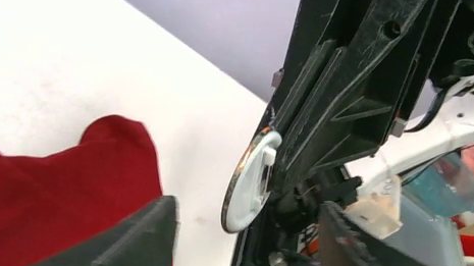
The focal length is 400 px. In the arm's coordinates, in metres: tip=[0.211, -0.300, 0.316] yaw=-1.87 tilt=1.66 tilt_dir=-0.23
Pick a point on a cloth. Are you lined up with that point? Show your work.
Cloth: pixel (8, 211)
Where the gripper would land, going straight down: (245, 208)
Offset right in the image ≈ -0.083 m
Offset up in the image ≈ 0.138 m
Image right, in the arm's axes = (cos(yaw), sin(yaw)) = (cos(-1.87), sin(-1.87)) = (-0.295, -0.956)
Image up, in the arm's axes = (-sin(yaw), cos(yaw)) = (0.956, -0.295)
Move = offset right · image right + offset up · image up = -0.083 · (-0.295, -0.956) + 0.138 · (0.956, -0.295) = (0.156, 0.039) m
Target = tip + move = (0.211, -0.300) + (0.156, 0.039) = (0.367, -0.261) m
Distance to move = √(0.156² + 0.039²) = 0.161 m
Lined up (within 0.02 m)? 0.161 ≥ 0.02, so no
